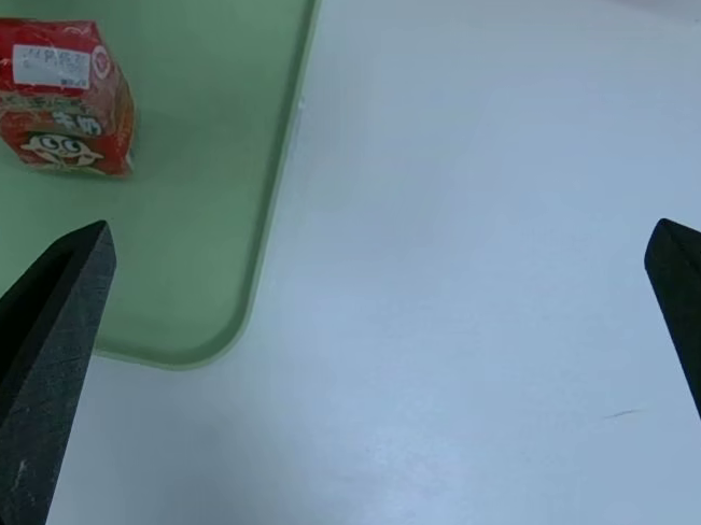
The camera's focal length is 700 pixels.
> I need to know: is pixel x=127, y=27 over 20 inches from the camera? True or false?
False
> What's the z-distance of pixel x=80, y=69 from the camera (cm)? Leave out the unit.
23.8
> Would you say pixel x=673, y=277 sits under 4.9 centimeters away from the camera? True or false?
False
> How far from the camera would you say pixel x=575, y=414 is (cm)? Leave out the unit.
35.9
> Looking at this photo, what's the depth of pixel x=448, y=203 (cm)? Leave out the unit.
35.1
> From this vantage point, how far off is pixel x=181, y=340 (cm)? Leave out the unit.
33.0
